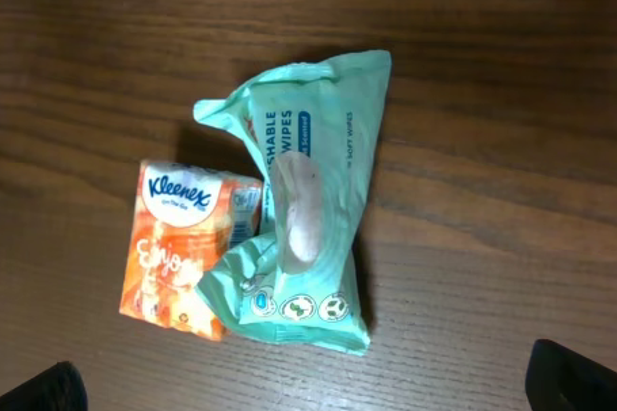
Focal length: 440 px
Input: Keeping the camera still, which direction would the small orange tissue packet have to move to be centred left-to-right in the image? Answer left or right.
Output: Right.
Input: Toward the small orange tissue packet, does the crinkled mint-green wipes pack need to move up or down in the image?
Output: Up.
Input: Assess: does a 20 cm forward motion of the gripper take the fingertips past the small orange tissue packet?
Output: Yes.
